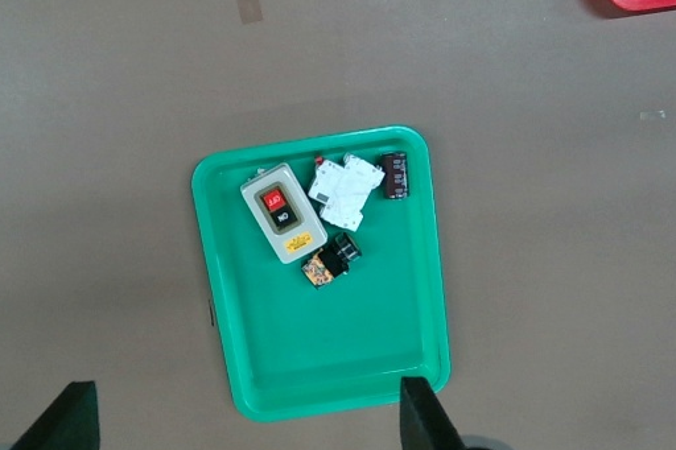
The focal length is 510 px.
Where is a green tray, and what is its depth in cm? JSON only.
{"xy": [334, 347], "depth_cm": 63.5}
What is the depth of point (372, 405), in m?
0.651
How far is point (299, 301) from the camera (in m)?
0.623
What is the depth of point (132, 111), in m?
0.577
